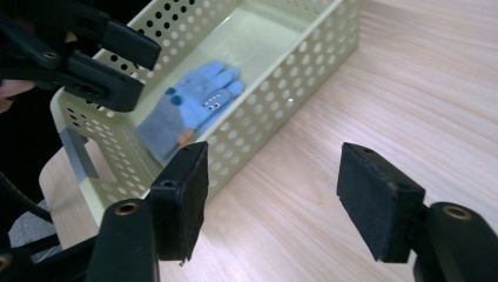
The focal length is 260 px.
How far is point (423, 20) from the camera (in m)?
0.254
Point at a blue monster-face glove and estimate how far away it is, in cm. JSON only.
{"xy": [193, 102], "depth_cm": 28.9}
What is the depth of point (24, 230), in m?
1.219
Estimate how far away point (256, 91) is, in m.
0.196
